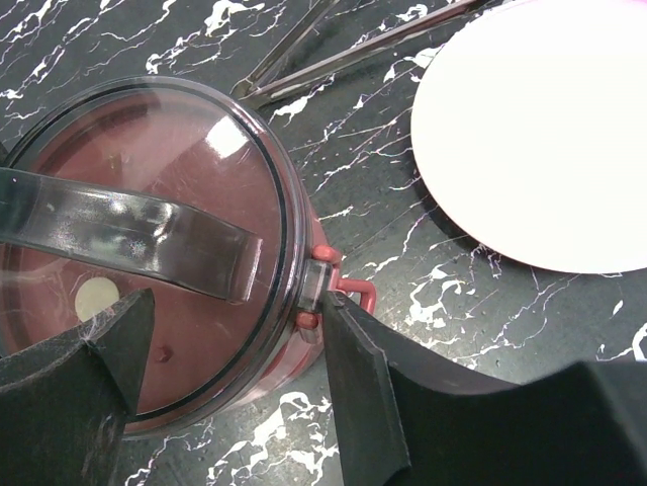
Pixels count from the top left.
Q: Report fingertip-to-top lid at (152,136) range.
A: 79 millimeters
